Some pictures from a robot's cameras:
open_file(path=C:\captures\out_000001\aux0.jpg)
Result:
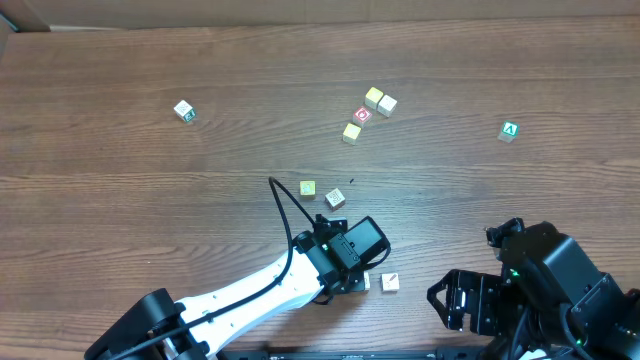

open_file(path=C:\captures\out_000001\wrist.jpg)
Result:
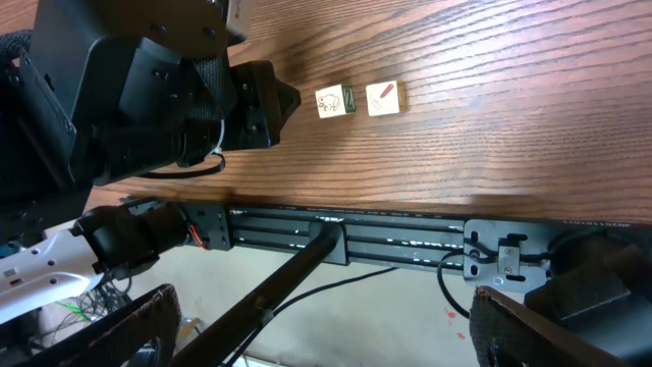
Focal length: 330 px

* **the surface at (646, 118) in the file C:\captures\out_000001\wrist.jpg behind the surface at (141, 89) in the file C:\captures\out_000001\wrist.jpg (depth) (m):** 0.111
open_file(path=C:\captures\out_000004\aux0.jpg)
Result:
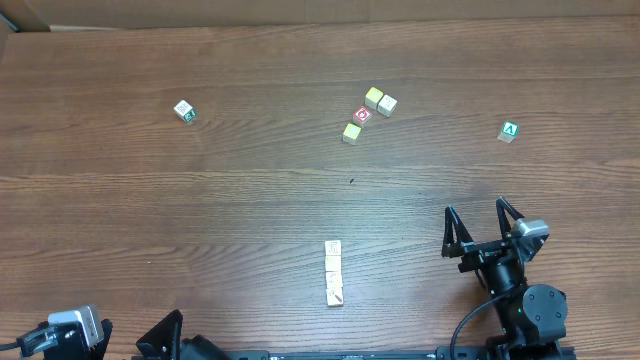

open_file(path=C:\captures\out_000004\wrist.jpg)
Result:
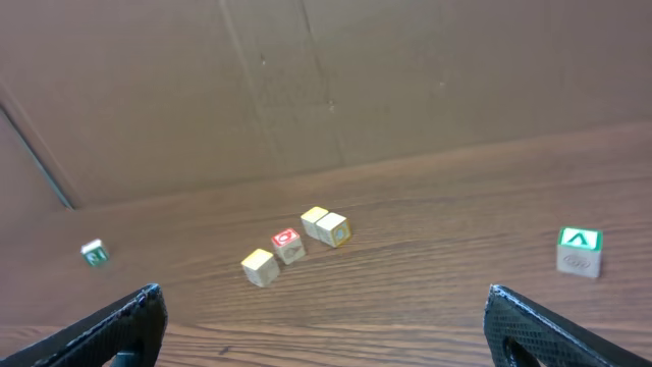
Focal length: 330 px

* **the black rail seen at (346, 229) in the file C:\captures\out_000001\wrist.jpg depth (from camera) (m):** 0.381
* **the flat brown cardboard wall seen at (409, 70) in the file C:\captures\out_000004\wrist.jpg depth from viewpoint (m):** 0.542
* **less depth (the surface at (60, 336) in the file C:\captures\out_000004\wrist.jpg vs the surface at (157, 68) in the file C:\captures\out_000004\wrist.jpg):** surface at (60, 336) in the file C:\captures\out_000004\wrist.jpg
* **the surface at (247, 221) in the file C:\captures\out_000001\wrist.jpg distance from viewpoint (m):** 0.450
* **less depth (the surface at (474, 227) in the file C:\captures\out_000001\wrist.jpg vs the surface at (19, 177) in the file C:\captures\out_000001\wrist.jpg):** surface at (19, 177) in the file C:\captures\out_000001\wrist.jpg
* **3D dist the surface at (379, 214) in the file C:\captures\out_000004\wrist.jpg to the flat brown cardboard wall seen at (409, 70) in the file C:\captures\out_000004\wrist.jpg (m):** 0.250
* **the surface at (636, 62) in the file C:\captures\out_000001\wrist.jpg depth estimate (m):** 0.252
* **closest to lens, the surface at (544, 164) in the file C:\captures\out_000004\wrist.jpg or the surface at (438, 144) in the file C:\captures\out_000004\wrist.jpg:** surface at (544, 164) in the file C:\captures\out_000004\wrist.jpg
